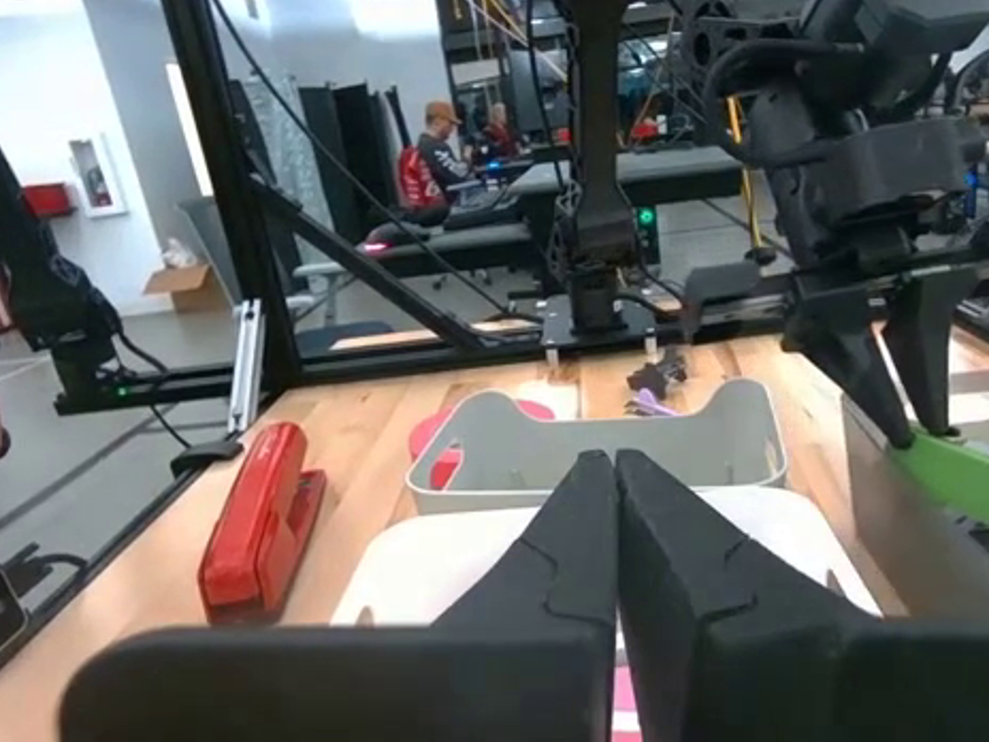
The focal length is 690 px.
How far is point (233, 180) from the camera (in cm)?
71.5
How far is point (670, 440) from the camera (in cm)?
45.4
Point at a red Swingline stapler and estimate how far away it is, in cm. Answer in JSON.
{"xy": [252, 553], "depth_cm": 39.1}
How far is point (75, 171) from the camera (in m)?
4.469
